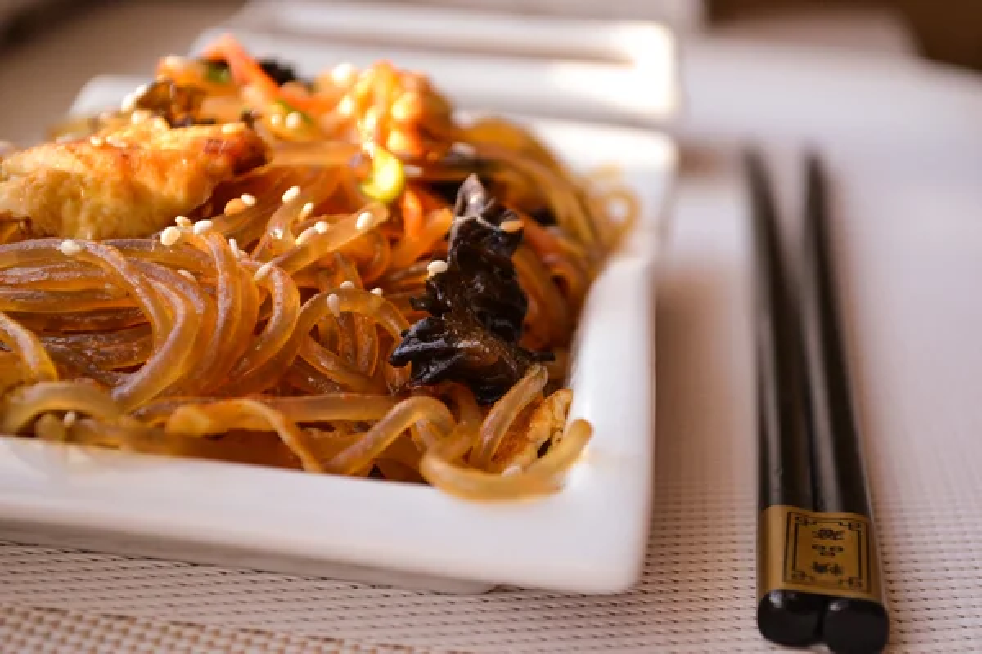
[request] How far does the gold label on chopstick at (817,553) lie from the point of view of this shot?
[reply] 23 cm
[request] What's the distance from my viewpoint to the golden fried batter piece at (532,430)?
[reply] 24 cm
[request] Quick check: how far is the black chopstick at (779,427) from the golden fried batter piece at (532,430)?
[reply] 5 cm
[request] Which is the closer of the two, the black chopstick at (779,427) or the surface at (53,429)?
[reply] the surface at (53,429)
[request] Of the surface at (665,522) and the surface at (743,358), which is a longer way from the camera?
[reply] the surface at (743,358)
